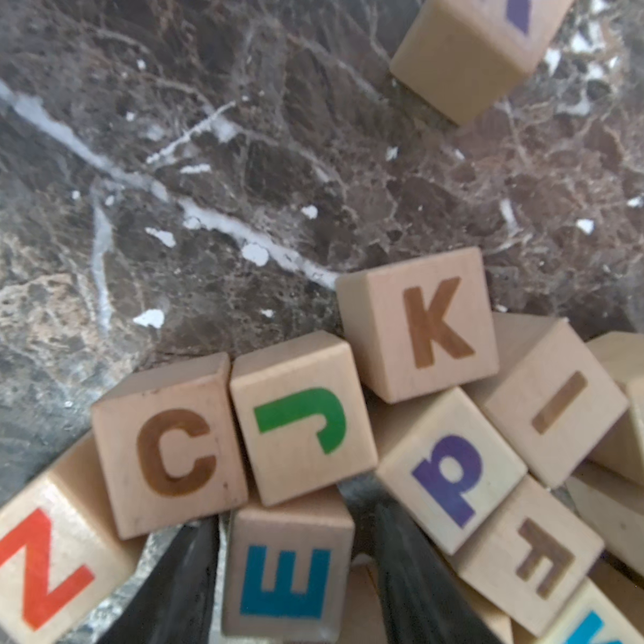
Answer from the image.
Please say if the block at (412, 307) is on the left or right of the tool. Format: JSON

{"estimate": "right"}

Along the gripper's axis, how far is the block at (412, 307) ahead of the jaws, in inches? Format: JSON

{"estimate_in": 0.6}

